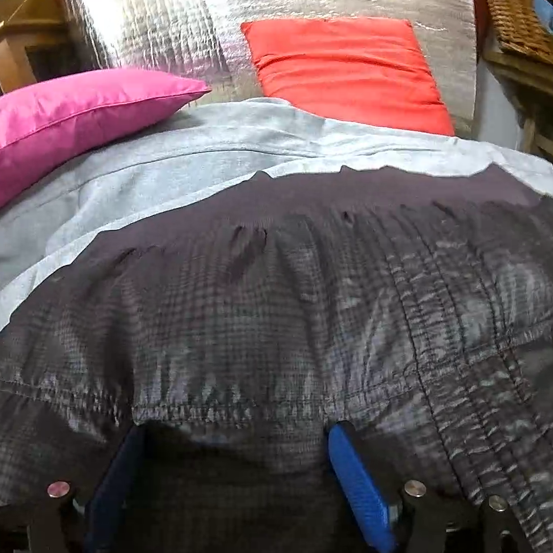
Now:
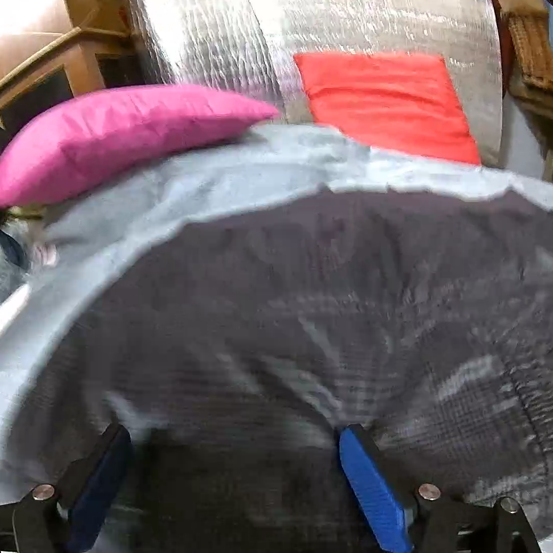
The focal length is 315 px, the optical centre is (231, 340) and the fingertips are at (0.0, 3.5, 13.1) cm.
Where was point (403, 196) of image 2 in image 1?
[361, 178]
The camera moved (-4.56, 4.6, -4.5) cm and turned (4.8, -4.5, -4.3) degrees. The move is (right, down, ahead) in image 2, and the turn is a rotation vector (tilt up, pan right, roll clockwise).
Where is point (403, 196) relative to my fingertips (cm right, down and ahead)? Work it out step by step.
Same point in image 1: (361, 178)
Lens distortion: too large to triangulate
Estimated depth ≈ 23.1 cm
Right of the camera ≈ 15.5 cm
Down from the camera ≈ -13.0 cm
Offset = (right, down, depth) - fingertips = (15.5, -13.0, 23.1) - (0.0, 3.5, 13.1) = (15.5, -16.5, 10.0) cm
Between the fingers? no
